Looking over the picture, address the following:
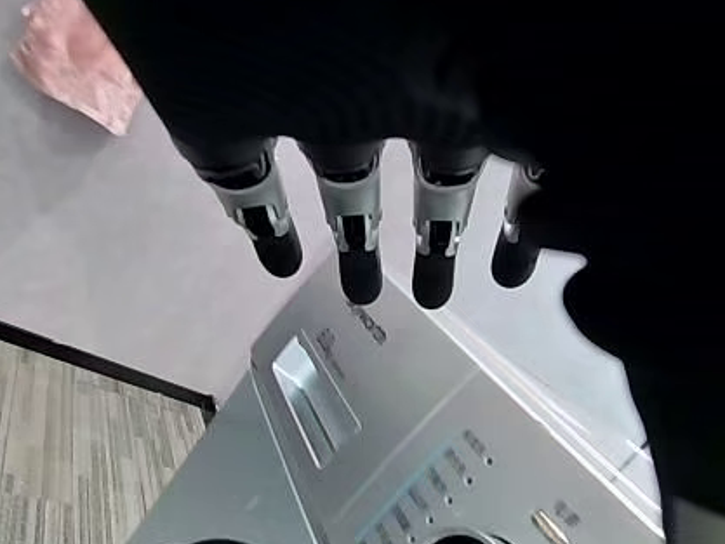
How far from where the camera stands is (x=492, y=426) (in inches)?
9.96

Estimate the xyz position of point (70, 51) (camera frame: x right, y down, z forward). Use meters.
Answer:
(-0.537, -0.399, 1.127)

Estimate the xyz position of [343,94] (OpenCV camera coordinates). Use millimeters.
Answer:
(-2, -21, 69)

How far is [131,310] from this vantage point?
4.689 ft

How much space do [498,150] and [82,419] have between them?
4.784 feet

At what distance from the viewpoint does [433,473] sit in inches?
10.32

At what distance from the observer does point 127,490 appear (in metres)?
1.17

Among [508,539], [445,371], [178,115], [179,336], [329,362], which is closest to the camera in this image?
[178,115]

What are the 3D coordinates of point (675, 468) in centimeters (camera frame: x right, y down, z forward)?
(4.0, 2.5, 6.3)

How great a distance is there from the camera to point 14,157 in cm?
119.7

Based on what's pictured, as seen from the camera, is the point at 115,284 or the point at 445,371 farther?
the point at 115,284

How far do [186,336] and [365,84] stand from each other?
61.02 inches

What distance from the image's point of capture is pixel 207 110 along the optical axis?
75 millimetres

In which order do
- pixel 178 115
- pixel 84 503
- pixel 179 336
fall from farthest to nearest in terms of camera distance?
pixel 179 336 > pixel 84 503 > pixel 178 115

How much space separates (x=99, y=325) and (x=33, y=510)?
0.53m

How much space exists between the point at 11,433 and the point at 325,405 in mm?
1065

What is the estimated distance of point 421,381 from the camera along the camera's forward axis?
30.1 cm

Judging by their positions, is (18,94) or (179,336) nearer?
(18,94)

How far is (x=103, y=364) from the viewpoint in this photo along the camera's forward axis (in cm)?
145.7

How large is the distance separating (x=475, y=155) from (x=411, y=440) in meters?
0.21

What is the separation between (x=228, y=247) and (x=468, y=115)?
144.7 cm

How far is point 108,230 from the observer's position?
1330 millimetres
